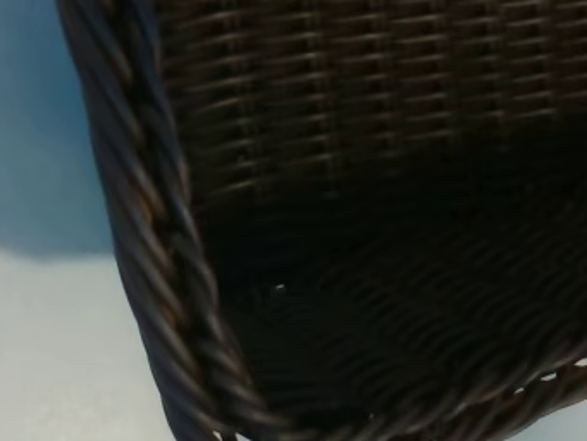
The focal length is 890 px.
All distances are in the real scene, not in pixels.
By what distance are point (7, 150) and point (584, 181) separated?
98mm

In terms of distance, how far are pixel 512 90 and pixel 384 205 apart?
0.102ft

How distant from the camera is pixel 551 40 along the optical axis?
155mm

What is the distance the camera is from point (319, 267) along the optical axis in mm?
145

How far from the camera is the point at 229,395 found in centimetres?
10.5

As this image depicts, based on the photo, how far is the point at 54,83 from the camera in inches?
5.11

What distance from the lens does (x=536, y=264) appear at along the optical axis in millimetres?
139

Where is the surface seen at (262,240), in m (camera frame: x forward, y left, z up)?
(0.142, 0.005, -0.003)

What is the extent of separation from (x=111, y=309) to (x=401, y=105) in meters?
0.057

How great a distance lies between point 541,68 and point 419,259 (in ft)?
0.138

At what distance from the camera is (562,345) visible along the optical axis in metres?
0.120

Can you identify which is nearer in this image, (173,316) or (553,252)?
(173,316)

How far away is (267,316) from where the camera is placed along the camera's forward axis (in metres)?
0.137

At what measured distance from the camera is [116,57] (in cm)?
9.6

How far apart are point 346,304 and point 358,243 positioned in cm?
1.4

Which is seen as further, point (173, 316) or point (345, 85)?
point (345, 85)

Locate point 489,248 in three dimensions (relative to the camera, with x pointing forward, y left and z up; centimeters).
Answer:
(14.5, -3.2, -0.5)

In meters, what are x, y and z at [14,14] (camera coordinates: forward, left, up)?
(0.126, 0.038, 0.028)

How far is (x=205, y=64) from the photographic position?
0.439ft

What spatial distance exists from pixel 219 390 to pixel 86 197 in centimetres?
4.4
